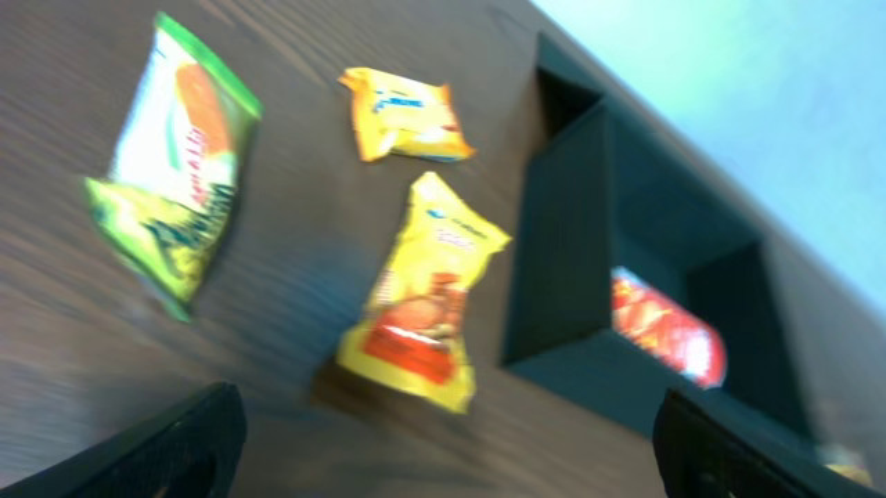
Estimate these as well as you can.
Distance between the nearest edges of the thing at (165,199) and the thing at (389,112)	5.3 cm
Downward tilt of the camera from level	46 deg
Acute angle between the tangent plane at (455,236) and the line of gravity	78 deg
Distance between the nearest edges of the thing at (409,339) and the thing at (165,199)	6.0 cm
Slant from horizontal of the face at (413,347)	34 deg
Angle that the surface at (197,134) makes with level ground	13 deg
